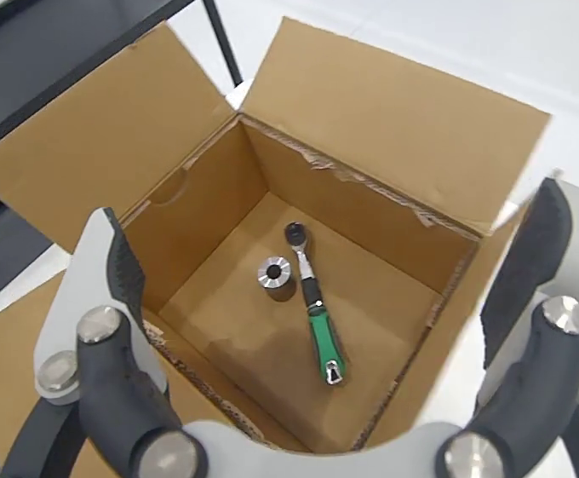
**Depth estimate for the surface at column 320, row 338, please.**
45.9cm, roughly.

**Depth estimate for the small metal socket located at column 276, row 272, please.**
48.7cm, roughly.

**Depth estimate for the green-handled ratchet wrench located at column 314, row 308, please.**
47.7cm, roughly.

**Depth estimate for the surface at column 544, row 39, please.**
143.3cm, roughly.

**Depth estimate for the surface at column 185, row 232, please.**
50.5cm, roughly.

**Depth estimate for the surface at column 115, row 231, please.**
11.1cm, roughly.

